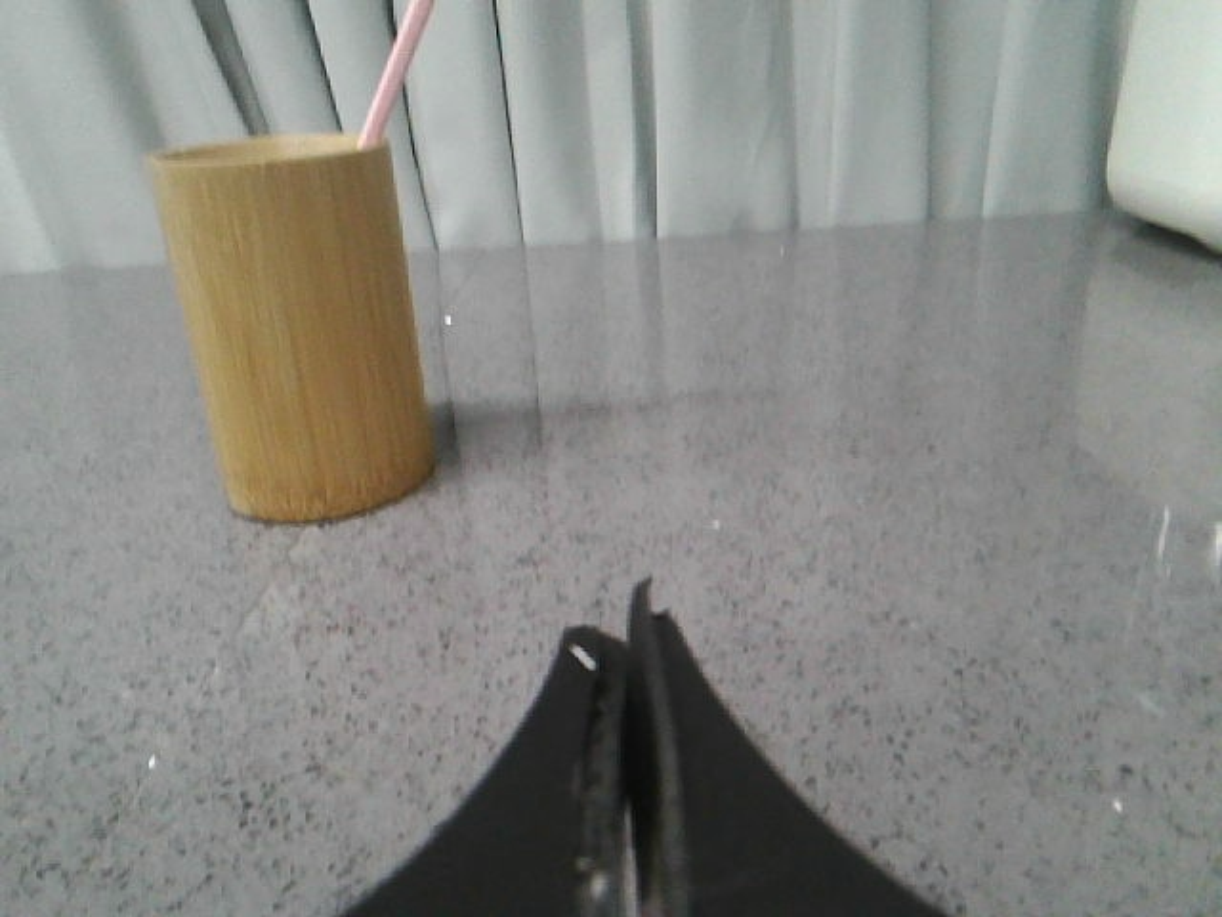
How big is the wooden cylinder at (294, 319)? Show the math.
Physical size ~ 14.8 cm
Endpoints: (267, 138), (324, 518)
Size in pixels = sqrt((324 - 267)**2 + (518 - 138)**2) = 384 px
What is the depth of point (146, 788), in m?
0.230
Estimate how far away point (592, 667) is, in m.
0.099
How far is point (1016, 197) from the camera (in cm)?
72.8
